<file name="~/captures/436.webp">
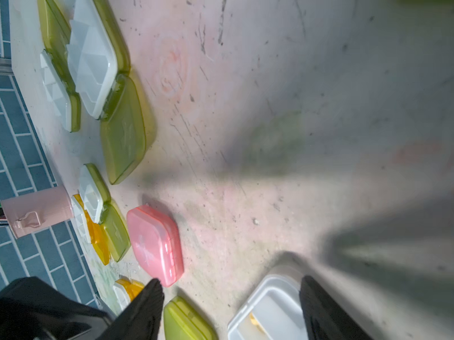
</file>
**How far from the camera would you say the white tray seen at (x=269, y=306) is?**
approx. 4.7 in

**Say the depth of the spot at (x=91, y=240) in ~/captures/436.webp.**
approx. 16.4 in

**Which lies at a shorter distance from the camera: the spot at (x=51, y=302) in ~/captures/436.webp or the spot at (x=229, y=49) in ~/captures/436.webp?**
the spot at (x=229, y=49) in ~/captures/436.webp

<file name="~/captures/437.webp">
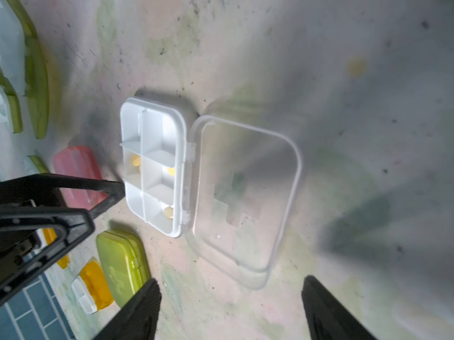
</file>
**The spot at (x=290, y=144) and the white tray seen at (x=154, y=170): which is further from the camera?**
the white tray seen at (x=154, y=170)

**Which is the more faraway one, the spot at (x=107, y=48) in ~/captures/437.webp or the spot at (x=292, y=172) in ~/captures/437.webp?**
the spot at (x=107, y=48) in ~/captures/437.webp

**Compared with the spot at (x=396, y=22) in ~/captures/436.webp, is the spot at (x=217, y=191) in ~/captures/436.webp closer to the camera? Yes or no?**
no

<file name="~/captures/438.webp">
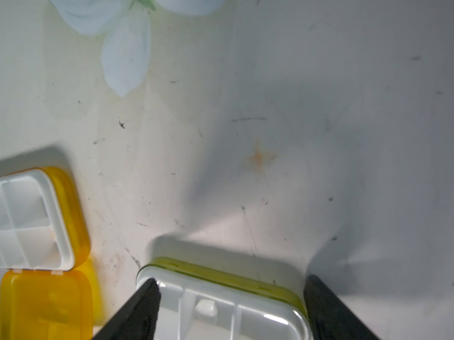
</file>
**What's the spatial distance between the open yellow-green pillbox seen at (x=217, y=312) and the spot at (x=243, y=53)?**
approx. 5.0 in

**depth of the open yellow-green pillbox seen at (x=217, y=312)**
approx. 4.1 in

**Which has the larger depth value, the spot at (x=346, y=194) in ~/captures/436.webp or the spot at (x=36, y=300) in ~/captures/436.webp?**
the spot at (x=36, y=300) in ~/captures/436.webp

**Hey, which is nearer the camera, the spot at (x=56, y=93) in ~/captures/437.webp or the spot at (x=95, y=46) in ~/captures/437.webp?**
the spot at (x=95, y=46) in ~/captures/437.webp

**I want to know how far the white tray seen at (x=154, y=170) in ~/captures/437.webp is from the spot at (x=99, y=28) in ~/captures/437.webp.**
approx. 4.9 in

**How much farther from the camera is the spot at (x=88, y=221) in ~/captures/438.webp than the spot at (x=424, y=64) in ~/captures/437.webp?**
2.4 in

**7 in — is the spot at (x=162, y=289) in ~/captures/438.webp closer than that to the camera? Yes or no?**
yes

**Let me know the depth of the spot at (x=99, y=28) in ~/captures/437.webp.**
approx. 6.6 in

